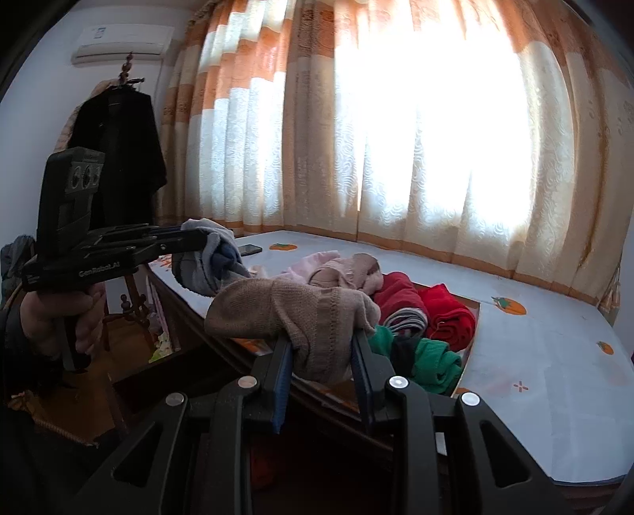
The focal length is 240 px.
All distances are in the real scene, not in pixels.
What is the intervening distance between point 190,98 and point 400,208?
158.4cm

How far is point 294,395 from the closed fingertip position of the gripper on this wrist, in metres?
0.111

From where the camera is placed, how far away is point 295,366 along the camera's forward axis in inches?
4.20

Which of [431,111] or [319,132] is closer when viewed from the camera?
[431,111]

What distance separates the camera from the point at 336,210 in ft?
2.481

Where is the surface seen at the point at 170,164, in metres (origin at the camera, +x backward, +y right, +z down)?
(-1.342, -1.011, -0.739)

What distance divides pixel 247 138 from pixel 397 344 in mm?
958

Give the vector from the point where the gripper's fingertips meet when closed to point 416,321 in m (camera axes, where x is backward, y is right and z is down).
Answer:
(-0.124, 0.109, 0.019)

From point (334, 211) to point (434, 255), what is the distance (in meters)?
0.337

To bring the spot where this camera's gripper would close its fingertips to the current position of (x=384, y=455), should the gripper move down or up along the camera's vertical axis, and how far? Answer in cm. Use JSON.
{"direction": "down", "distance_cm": 11.1}

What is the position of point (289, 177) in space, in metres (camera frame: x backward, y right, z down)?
(-0.842, -0.103, -0.344)

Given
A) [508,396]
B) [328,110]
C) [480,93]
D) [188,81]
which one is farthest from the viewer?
[188,81]

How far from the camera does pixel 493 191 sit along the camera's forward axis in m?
0.468

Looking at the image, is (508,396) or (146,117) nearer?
(508,396)

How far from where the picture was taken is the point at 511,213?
17.83 inches

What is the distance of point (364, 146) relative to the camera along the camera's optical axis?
2.042ft

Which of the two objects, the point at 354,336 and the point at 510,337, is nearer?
the point at 354,336

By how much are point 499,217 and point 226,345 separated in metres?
0.644

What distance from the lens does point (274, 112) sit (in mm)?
771

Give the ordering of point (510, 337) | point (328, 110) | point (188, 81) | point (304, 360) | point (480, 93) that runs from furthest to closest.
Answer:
point (188, 81) > point (328, 110) > point (480, 93) > point (510, 337) > point (304, 360)

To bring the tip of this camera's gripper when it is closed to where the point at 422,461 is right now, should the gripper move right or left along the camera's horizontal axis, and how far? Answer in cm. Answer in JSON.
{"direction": "right", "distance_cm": 2.4}

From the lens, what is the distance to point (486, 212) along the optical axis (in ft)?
1.633

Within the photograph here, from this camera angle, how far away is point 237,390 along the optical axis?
0.071 metres

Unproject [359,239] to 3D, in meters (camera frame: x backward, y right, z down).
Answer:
(-0.727, 0.127, -0.097)

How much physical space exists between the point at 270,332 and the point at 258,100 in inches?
39.46

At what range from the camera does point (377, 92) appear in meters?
0.529

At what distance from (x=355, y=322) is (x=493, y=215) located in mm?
594
